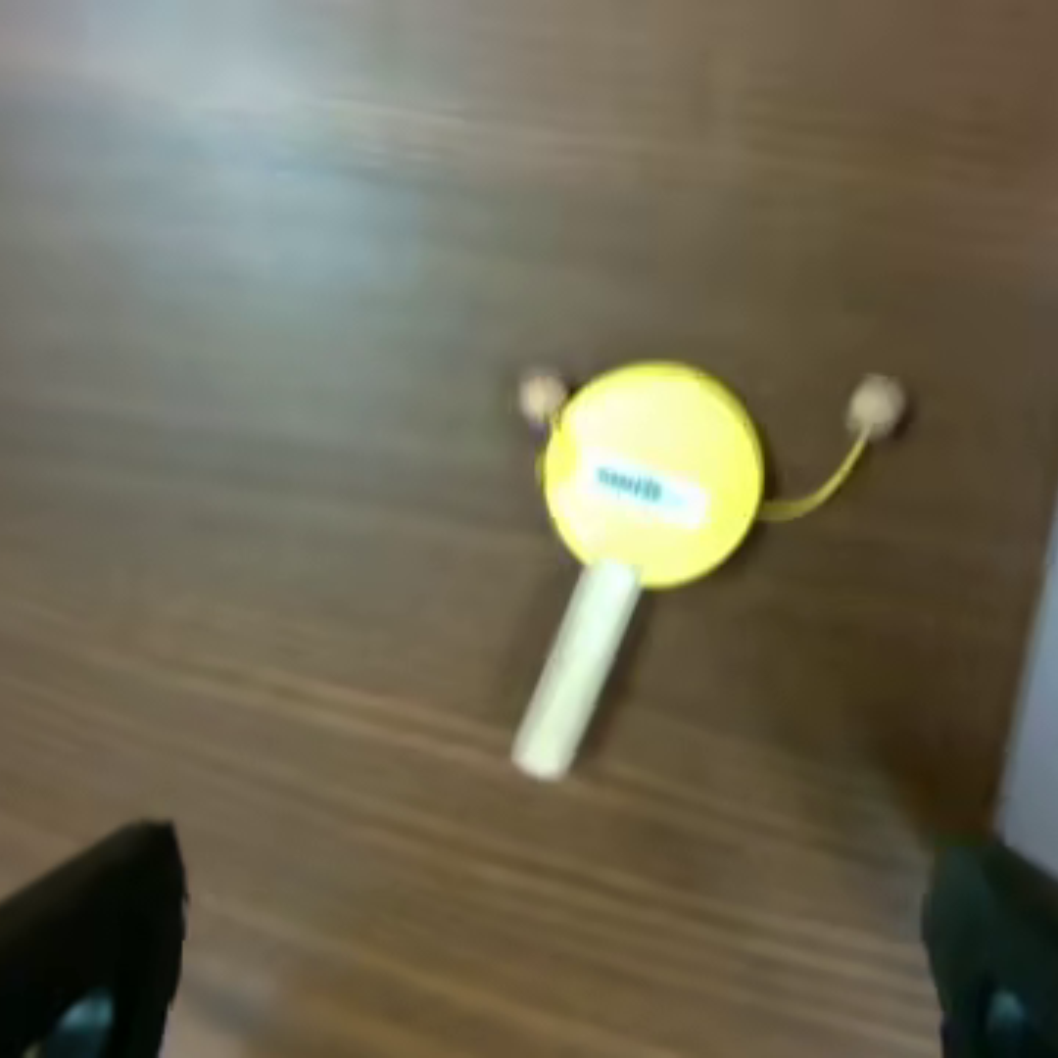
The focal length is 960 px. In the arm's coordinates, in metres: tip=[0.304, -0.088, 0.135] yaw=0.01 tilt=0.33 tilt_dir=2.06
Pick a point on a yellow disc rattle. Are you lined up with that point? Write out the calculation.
Yellow disc rattle: pixel (653, 471)
Where the gripper would land: (645, 583)
Gap right in the image ≈ 0.001 m
Gap up in the image ≈ 0.027 m
Image right, in the arm's axes = (cos(yaw), sin(yaw)) = (cos(0.01), sin(0.01)) = (1.000, 0.010)
Image up, in the arm's axes = (-sin(yaw), cos(yaw)) = (-0.010, 1.000)
Move = gap right × image right + gap up × image up = 0.001 × (1.000, 0.010) + 0.027 × (-0.010, 1.000) = (0.001, 0.027) m
New position = tip + move = (0.304, -0.088) + (0.001, 0.027) = (0.305, -0.061) m
Distance to move = √(0.001² + 0.027²) = 0.027 m
Lined up (within 0.02 m)? 0.027 ≥ 0.02, so no
